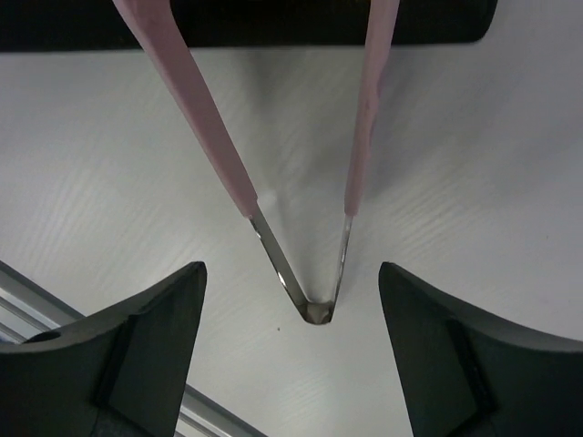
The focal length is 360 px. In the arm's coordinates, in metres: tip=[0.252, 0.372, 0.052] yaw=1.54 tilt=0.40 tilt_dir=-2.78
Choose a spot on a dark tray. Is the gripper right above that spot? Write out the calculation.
Dark tray: at (33, 25)
Spot straight below the gripper: (303, 224)
Offset right in the picture ≈ -0.098 m
Offset up in the picture ≈ 0.090 m
Picture right, in the arm's axes = (cos(yaw), sin(yaw)) = (cos(1.54), sin(1.54)) = (0.031, 1.000)
Picture up, in the arm's axes = (-sin(yaw), cos(yaw)) = (-1.000, 0.031)
Move = offset right × picture right + offset up × picture up = -0.098 × (0.031, 1.000) + 0.090 × (-1.000, 0.031) = (-0.093, -0.095) m
Target = tip + move = (0.252, 0.372) + (-0.093, -0.095) = (0.159, 0.277) m
Length of the move = √((-0.093)² + (-0.095)²) = 0.133 m
Lined up (within 0.02 m)? 0.133 ≥ 0.02, so no
